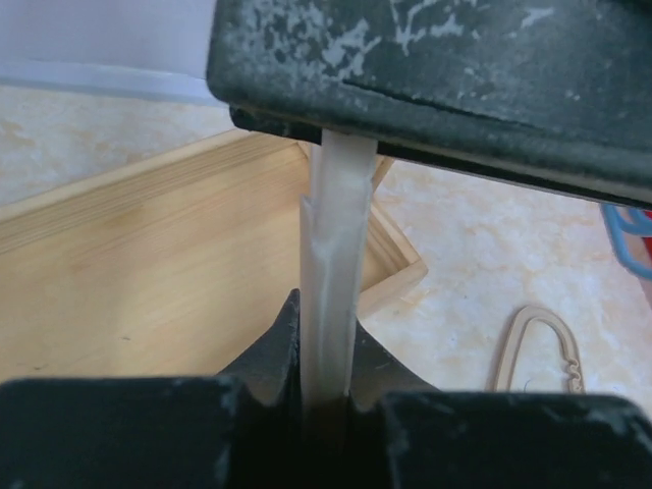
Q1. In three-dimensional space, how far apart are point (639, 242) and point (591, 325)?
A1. 16.6 centimetres

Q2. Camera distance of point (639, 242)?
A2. 58.8 centimetres

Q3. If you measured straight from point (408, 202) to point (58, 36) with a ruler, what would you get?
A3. 44.4 centimetres

